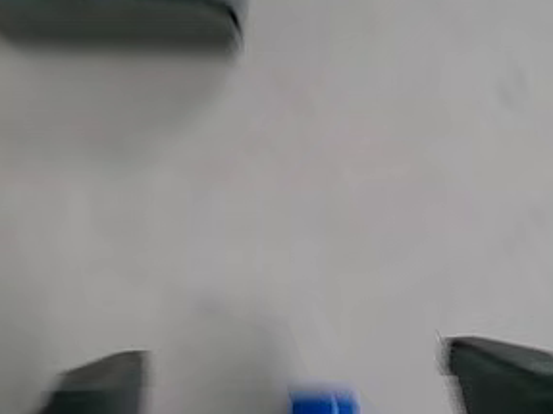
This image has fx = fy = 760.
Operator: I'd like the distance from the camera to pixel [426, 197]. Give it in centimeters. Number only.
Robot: 16.6
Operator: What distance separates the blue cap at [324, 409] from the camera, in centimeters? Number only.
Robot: 14.1
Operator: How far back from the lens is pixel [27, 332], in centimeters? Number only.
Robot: 15.9
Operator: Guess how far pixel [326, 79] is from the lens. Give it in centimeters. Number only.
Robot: 17.3
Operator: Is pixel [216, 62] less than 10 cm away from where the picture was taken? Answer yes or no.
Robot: no
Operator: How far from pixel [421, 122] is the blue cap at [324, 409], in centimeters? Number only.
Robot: 6.7
